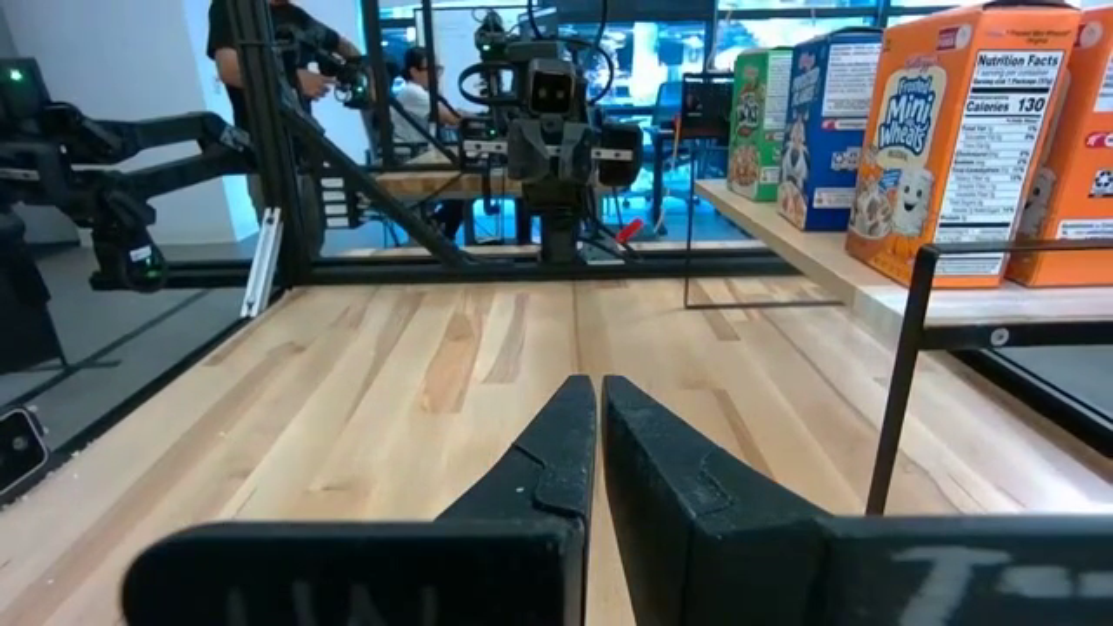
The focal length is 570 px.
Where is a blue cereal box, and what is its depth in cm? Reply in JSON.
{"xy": [837, 58], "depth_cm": 34.0}
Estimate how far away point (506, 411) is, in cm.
45.8
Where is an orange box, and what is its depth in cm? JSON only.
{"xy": [971, 68], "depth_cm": 23.0}
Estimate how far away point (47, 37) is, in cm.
317.7
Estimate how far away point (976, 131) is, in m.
0.238
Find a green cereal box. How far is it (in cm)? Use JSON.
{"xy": [762, 66], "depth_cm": 45.8}
